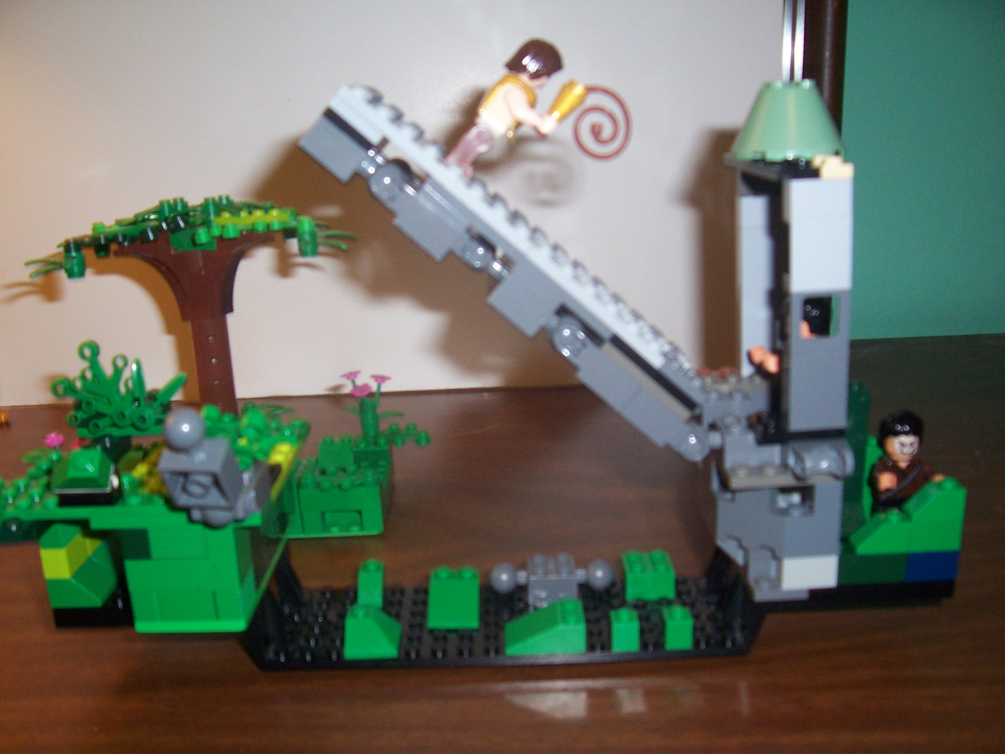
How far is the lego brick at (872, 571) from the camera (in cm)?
29.1
